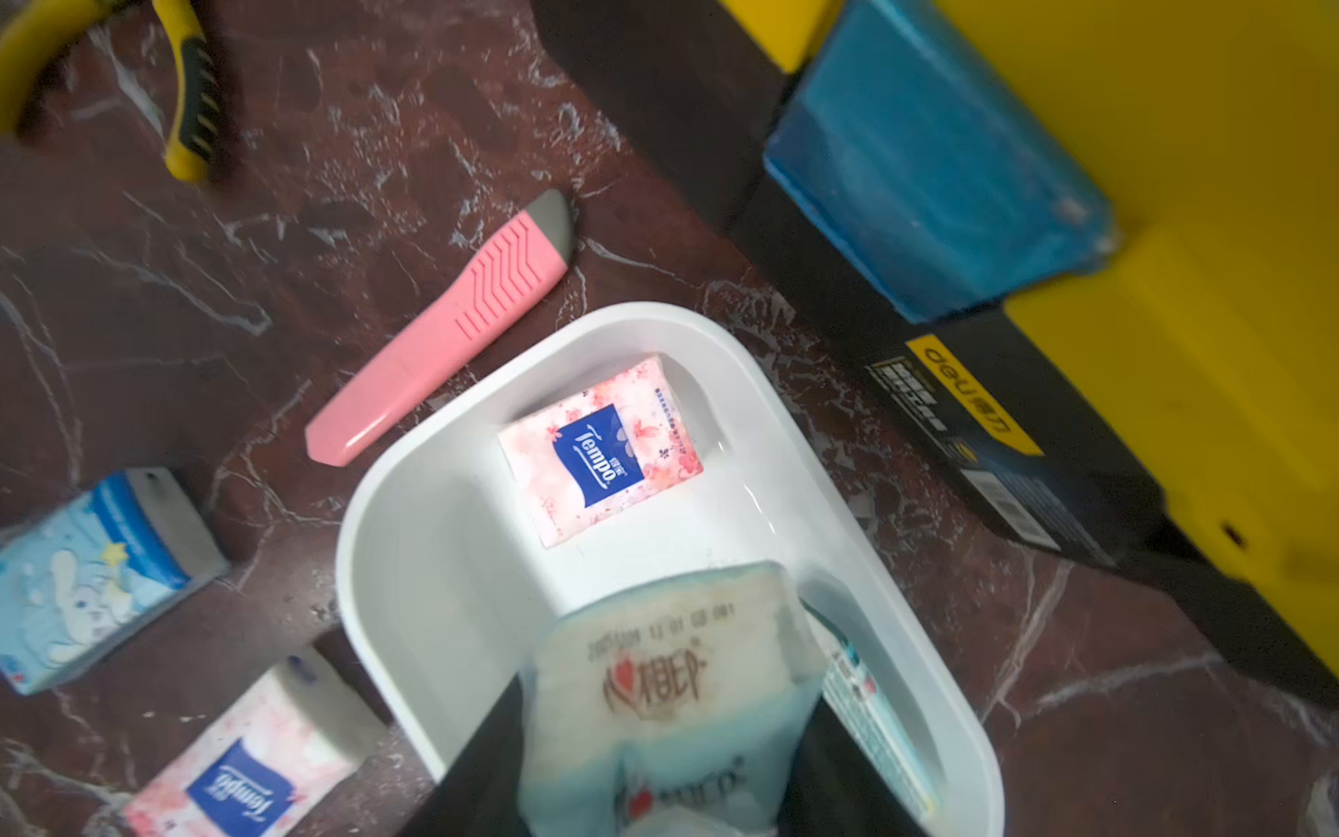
Please, the length of the pink Tempo pack at column 602, row 448 in meters? Roughly is fine. Just the number. 0.07
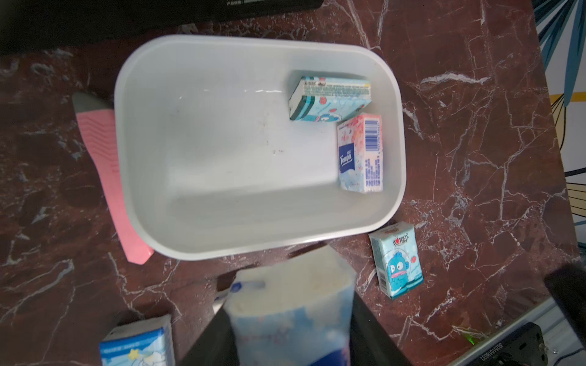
Please, the length of the white plastic rounded-rectangular tub in meters? Roughly is fine. Just the number. 0.25
